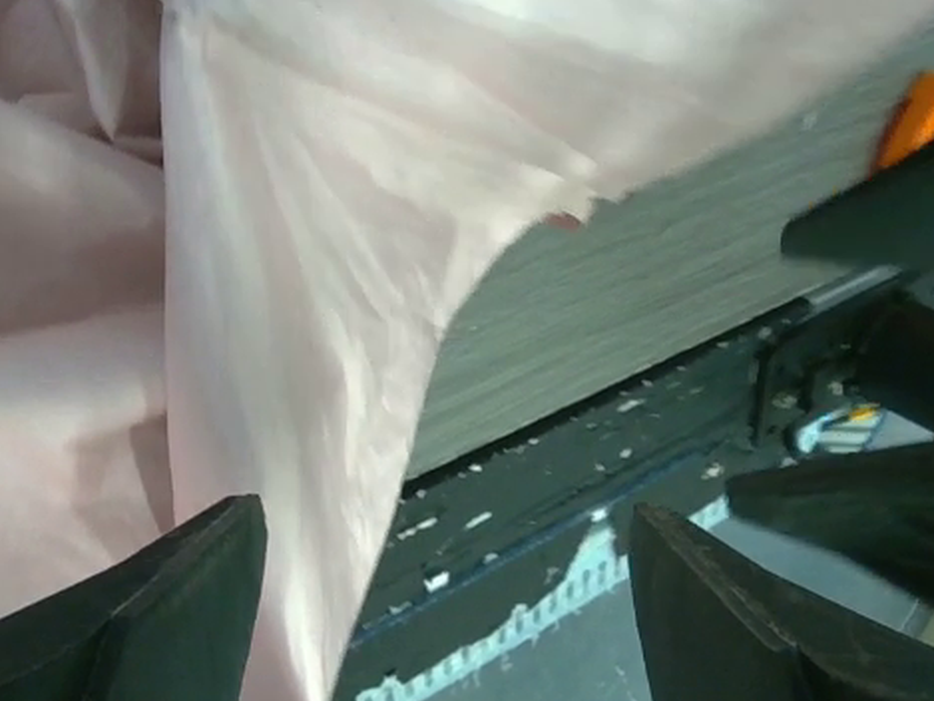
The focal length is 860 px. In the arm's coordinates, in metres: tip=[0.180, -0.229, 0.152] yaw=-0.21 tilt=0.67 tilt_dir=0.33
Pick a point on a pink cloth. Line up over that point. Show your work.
Pink cloth: pixel (202, 315)
Spot straight below the gripper: (287, 370)
Gap right in the image ≈ -0.014 m
Gap up in the image ≈ 0.013 m
Image right, in the arm's axes = (cos(yaw), sin(yaw)) = (cos(-0.21), sin(-0.21)) = (0.978, -0.208)
Image up, in the arm's axes = (-sin(yaw), cos(yaw)) = (0.208, 0.978)
Move = gap right × image right + gap up × image up = -0.014 × (0.978, -0.208) + 0.013 × (0.208, 0.978) = (-0.011, 0.016) m
Target = tip + move = (0.180, -0.229) + (-0.011, 0.016) = (0.169, -0.213) m
Distance to move = √((-0.011)² + 0.016²) = 0.019 m
Already lined up (within 0.02 m)? 0.019 < 0.02, so yes
